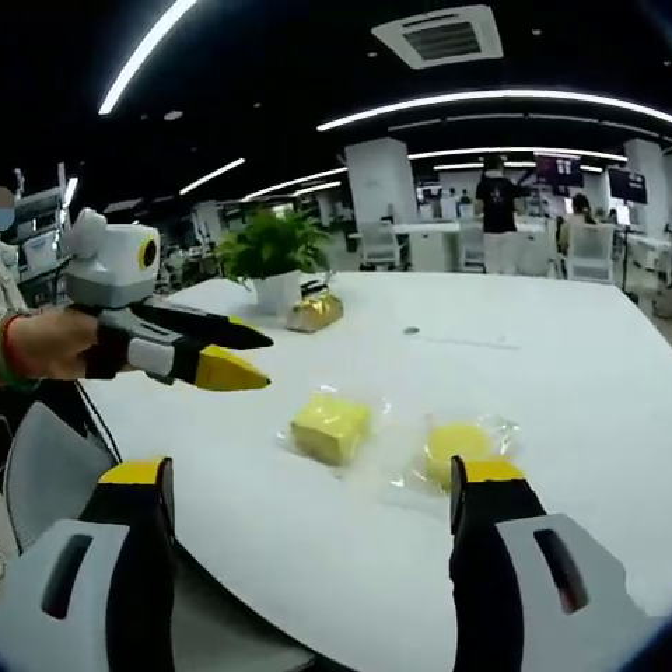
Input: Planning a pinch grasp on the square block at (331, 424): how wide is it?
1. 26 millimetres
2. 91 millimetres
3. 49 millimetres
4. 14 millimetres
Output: 2
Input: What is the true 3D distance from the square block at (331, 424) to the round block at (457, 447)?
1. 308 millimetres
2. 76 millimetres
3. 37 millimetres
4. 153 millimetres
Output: 4
